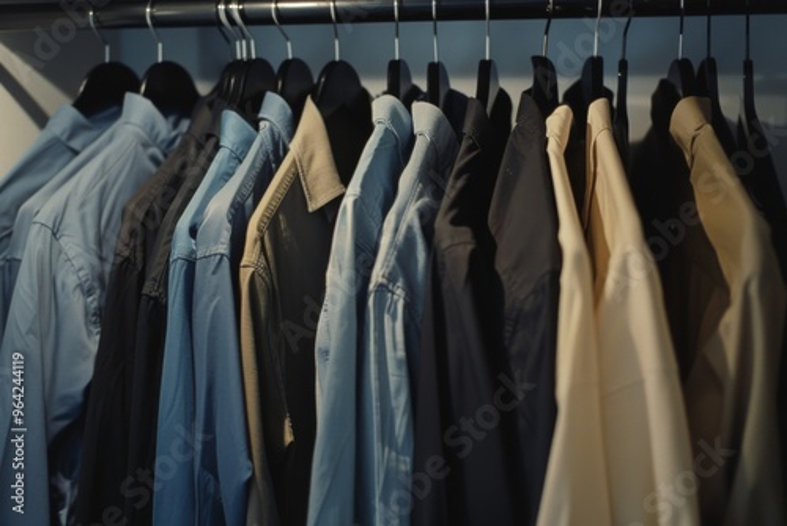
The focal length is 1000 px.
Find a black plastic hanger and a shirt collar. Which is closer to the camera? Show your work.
Black plastic hanger: at (104, 82), depth ≈ 100.2 cm
Shirt collar: at (315, 159), depth ≈ 87.0 cm
Compare the depths: 87.0 < 100.2
Answer: shirt collar
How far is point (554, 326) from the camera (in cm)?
74.5
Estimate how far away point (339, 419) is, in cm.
79.4
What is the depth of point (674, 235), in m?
0.83
